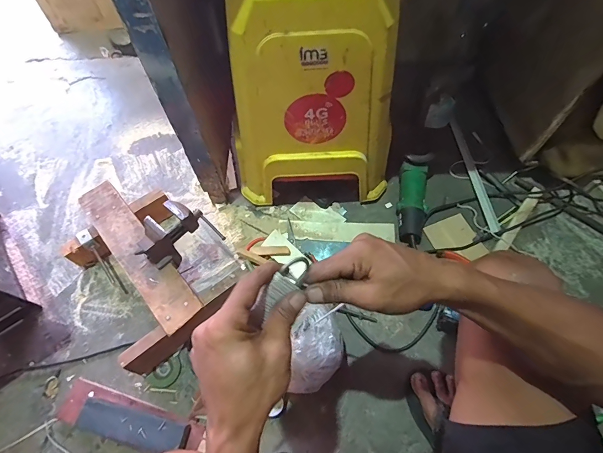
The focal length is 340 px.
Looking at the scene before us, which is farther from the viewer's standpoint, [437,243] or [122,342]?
[437,243]

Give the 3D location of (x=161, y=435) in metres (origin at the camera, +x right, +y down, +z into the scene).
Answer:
(-0.248, 0.370, 0.601)

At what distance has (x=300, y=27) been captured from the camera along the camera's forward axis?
50.9 centimetres

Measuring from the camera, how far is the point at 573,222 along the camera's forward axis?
0.845 m

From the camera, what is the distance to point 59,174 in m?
0.933

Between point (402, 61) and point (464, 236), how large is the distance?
1.989 ft

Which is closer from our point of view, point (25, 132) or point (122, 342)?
point (122, 342)

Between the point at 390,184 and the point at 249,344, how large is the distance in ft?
2.435

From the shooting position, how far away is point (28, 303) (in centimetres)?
73.5

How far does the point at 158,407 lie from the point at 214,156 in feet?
1.718

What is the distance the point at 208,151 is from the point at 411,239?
492 millimetres

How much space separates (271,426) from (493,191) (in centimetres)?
76.5

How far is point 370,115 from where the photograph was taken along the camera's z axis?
2.145 feet

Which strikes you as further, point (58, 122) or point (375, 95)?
point (58, 122)

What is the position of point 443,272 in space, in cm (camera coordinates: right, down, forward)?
(12.9, 4.1, 30.8)

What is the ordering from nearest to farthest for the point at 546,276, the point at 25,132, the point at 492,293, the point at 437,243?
the point at 492,293
the point at 546,276
the point at 437,243
the point at 25,132

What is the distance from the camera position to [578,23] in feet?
2.029

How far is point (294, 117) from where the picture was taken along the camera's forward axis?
2.129 ft

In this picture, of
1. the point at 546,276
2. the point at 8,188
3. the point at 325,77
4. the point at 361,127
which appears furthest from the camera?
the point at 8,188

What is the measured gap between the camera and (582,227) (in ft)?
2.748

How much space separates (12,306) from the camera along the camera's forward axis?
2.389 ft

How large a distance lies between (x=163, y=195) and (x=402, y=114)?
85.9 cm

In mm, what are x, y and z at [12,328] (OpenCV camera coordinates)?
(-626, 221, 733)
